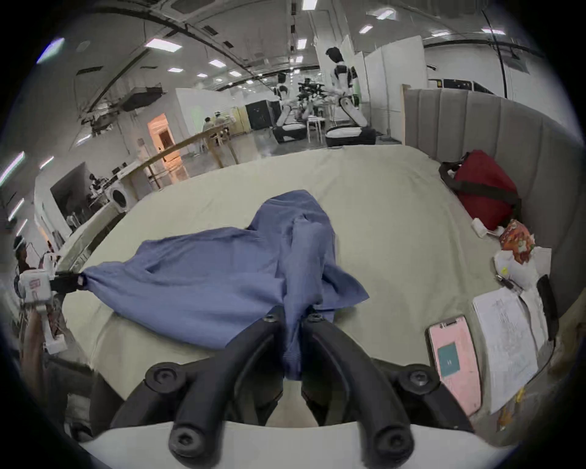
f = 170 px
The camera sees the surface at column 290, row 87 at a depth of 8.7 ft.
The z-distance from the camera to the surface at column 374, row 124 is 9.4 ft.
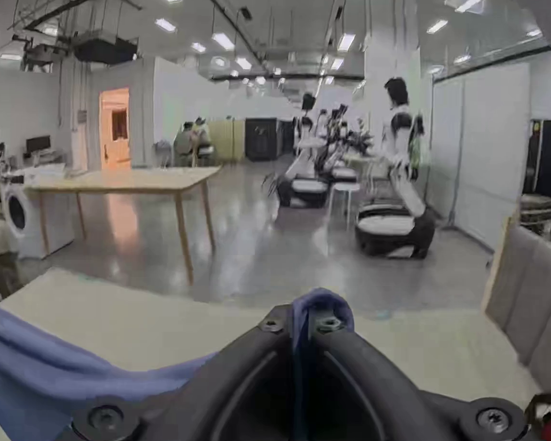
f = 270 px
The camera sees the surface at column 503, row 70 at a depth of 5.3 ft.
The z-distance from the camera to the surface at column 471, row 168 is 7.6 ft.
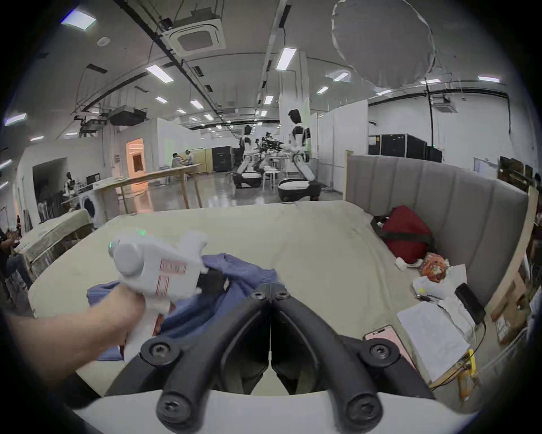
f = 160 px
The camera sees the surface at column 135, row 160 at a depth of 17.8 ft.
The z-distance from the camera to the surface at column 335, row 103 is 24.4 ft.
